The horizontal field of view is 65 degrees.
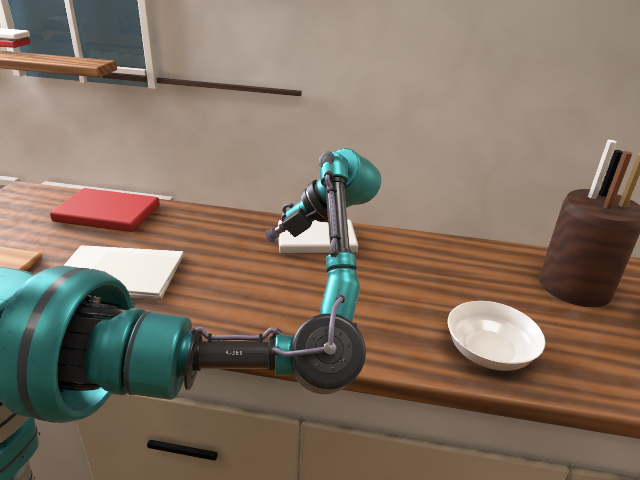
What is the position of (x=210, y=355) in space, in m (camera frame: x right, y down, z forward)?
(-0.135, 0.142, 0.625)

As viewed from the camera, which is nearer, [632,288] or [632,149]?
[632,288]

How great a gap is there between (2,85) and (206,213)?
242.2cm

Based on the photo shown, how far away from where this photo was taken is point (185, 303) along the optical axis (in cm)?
119.4

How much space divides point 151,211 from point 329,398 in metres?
0.824

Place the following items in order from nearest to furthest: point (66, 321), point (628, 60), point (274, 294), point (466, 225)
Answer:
1. point (66, 321)
2. point (274, 294)
3. point (628, 60)
4. point (466, 225)

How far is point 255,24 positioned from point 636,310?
89.38 inches

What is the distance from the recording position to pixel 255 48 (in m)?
2.772

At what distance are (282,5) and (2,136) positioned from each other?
209.3cm

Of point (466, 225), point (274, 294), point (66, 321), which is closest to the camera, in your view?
point (66, 321)

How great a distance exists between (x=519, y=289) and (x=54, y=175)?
10.439 feet

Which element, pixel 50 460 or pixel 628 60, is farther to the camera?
pixel 628 60

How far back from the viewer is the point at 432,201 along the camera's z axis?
304.0cm

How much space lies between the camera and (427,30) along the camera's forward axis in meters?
2.578

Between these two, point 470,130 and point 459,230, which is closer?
point 470,130

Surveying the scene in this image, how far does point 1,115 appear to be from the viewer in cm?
326.1

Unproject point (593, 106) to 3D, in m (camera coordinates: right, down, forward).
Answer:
(1.414, -0.690, 2.621)

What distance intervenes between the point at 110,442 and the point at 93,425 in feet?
0.217

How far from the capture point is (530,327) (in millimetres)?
1108

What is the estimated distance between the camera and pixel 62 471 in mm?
1432

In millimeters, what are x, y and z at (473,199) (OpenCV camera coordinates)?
(905, -239, 2988)

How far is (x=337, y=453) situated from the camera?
1163 millimetres

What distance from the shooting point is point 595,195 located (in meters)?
1.202
